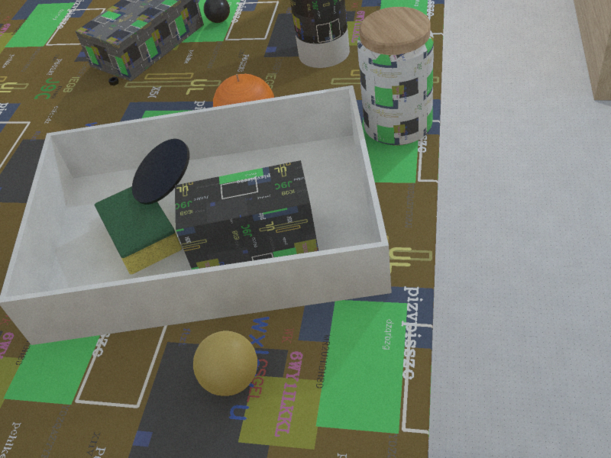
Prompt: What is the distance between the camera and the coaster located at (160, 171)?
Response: 768 mm.

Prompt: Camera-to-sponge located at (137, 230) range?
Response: 743 mm.

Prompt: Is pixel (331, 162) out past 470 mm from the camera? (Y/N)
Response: Y.

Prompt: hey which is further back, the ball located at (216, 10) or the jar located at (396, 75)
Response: The ball.

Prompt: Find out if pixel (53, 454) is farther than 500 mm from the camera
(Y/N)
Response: Y.

